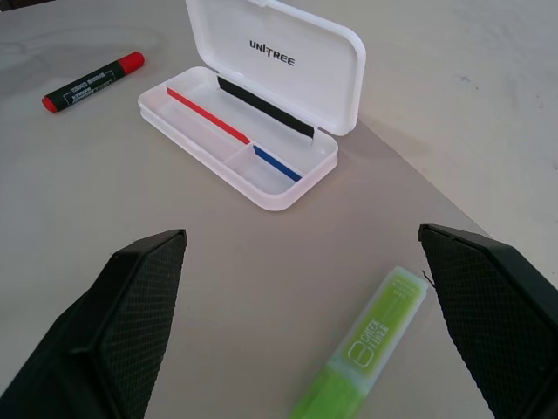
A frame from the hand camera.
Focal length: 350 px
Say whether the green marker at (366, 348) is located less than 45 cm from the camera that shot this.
Yes
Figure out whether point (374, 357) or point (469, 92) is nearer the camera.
Point (374, 357)
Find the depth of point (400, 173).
27.6 cm
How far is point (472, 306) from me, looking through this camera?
7.6 cm
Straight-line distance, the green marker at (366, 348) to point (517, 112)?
27.1 cm
